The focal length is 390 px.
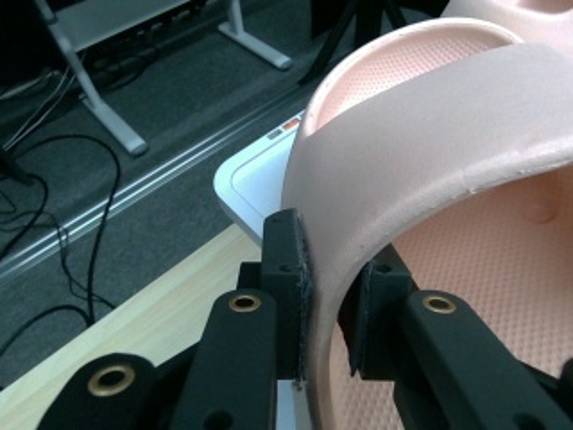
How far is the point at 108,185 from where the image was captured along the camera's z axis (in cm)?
138.5

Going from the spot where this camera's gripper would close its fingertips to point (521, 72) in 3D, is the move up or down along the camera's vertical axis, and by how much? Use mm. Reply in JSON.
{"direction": "up", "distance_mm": 38}

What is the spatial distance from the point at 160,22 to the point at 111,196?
1102 mm

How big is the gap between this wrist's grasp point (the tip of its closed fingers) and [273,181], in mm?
107

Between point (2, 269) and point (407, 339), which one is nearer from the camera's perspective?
point (407, 339)

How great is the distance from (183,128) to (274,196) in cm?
142.6

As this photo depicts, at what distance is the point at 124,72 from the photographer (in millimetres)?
1783

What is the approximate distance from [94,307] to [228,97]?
97.0 cm

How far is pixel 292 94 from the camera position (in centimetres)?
162.2

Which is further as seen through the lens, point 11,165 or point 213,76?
point 213,76

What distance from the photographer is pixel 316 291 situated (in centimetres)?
7.9

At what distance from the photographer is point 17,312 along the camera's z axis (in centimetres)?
112.1

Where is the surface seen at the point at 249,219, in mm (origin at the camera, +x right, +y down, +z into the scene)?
(-19, 2, 202)

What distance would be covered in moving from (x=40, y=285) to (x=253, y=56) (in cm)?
128.3

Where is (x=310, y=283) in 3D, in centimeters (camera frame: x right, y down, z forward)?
(0.5, 1.4, 8.0)

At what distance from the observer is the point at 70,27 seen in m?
1.393

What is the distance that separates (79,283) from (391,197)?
1.284 m

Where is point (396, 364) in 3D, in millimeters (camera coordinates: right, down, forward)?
(21, 29, 75)

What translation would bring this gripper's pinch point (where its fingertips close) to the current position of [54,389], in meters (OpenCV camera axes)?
(-0.218, 0.150, 0.233)

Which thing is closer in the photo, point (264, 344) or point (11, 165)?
point (264, 344)

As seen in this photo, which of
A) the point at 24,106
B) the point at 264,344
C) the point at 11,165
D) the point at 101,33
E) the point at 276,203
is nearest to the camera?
the point at 264,344

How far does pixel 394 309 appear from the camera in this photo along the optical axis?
76 millimetres

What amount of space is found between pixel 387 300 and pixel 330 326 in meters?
0.013

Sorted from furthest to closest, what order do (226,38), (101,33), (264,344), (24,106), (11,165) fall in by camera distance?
1. (226,38)
2. (24,106)
3. (101,33)
4. (11,165)
5. (264,344)

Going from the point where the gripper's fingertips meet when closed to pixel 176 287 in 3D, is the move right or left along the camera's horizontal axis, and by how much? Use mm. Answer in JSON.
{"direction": "left", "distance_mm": 122}

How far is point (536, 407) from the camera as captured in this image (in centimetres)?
4.8

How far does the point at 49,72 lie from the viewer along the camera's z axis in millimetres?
1813
